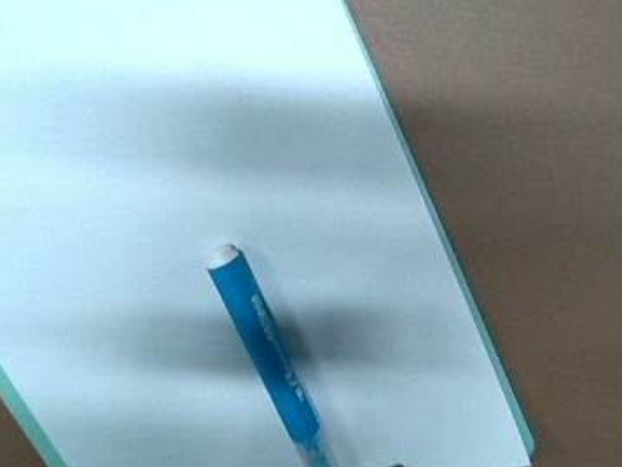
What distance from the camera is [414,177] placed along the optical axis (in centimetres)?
29.5

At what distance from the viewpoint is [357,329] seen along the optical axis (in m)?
0.311

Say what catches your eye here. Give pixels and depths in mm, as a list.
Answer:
- marker (266, 362): 301 mm

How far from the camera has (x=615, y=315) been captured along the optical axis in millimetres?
312

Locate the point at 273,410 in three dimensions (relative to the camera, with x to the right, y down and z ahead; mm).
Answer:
(-18, 85, 321)

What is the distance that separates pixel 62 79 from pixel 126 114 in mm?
29

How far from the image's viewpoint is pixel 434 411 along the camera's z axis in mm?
321

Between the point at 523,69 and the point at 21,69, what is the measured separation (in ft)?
0.682

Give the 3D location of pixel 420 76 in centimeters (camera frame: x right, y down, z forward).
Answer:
(4.5, -6.5, 28.6)

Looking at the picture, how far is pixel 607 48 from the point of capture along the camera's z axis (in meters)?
0.284

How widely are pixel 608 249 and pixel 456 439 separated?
0.115m

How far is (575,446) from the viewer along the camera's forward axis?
329 millimetres

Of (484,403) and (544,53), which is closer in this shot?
(544,53)

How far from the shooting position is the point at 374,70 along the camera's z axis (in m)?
0.284

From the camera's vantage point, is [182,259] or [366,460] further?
[366,460]

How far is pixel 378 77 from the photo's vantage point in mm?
285

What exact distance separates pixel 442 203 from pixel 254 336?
0.102m

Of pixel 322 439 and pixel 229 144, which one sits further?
pixel 322 439
